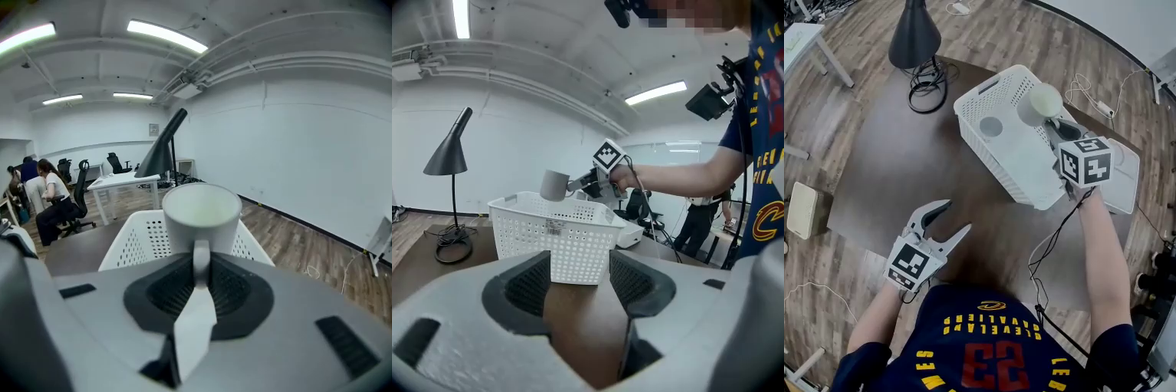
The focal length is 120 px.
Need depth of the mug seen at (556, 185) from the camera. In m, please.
Roughly 0.33 metres from the viewpoint.
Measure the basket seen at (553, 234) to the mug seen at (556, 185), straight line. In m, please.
Estimated: 0.14 metres.
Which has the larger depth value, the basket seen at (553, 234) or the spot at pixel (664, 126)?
The more distant is the spot at pixel (664, 126).
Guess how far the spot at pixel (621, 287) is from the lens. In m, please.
I'd say 0.07 metres.
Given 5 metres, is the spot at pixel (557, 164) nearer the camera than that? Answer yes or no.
yes
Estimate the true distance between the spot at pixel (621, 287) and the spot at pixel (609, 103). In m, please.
It's about 3.96 metres.
